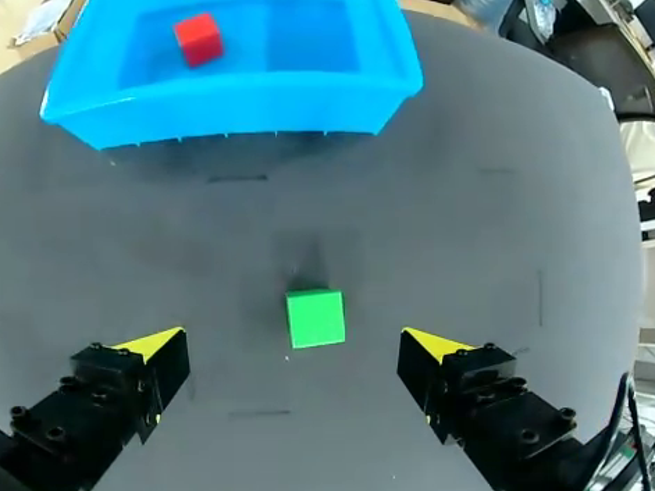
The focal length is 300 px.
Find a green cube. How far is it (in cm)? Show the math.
Position in the image: (314, 309)
Endpoints: (313, 289), (319, 345)
Apparent size = √((319 - 313)² + (345 - 289)²) = 56 px
Actual size ≈ 3.1 cm
Distance = focal length × actual size / apparent size = 300 × 3.1 / 56 = 16.6 cm
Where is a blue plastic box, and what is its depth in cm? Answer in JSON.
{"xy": [320, 57], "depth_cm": 20.1}
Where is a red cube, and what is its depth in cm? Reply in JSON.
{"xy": [198, 34], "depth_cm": 16.6}
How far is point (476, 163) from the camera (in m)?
0.20
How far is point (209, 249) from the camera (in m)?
0.18
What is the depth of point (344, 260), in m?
0.18
